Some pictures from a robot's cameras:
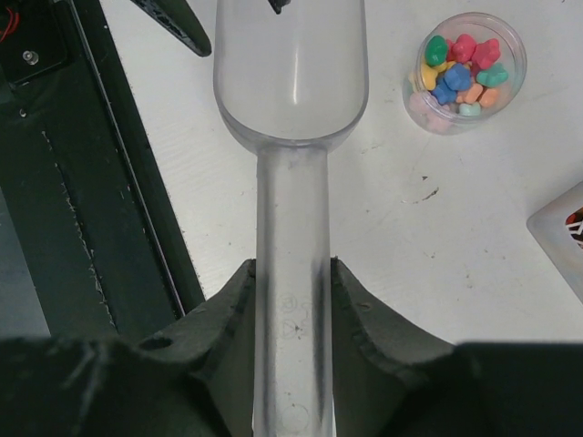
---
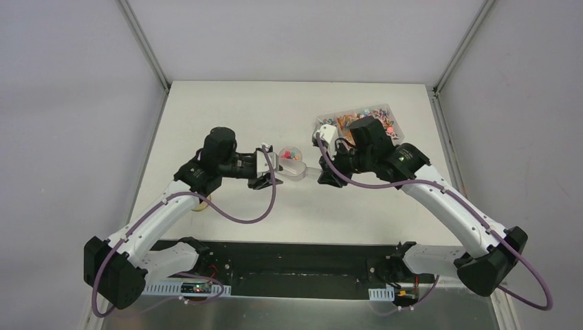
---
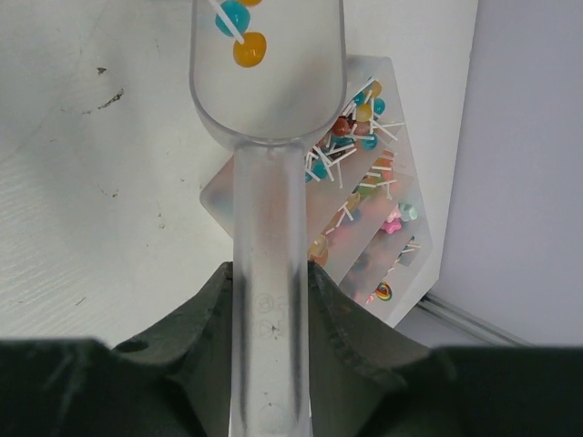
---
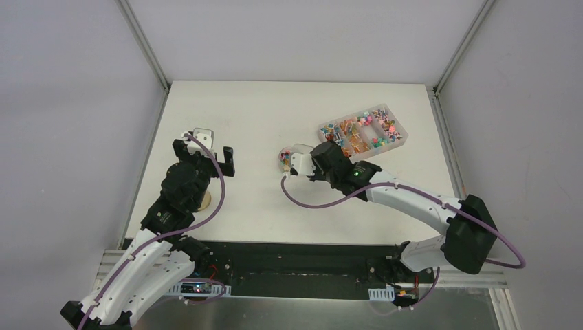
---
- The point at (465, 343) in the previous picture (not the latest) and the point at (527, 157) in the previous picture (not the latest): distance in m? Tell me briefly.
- I get 0.350 metres.
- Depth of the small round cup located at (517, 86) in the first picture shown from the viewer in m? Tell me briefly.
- About 0.300 metres from the camera.
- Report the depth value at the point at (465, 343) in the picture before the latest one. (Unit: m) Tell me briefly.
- Somewhere near 0.710 metres.
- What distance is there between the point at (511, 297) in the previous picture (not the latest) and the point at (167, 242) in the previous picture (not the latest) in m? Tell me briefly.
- The distance is about 0.599 metres.
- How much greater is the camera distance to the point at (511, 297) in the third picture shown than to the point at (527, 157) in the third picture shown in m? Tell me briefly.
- About 0.118 metres.
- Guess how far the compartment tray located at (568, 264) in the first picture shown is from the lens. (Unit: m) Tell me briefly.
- The compartment tray located at (568, 264) in the first picture shown sits about 0.319 metres away.
